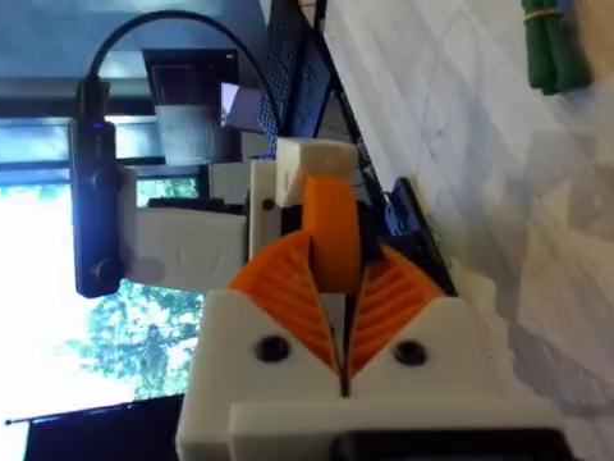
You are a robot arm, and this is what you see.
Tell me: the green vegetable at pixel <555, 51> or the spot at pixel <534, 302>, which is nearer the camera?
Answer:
the green vegetable at pixel <555, 51>
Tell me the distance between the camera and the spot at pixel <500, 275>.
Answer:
36.1 centimetres
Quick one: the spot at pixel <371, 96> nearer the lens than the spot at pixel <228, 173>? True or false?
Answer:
true
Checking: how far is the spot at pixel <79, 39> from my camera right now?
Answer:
295.1 centimetres
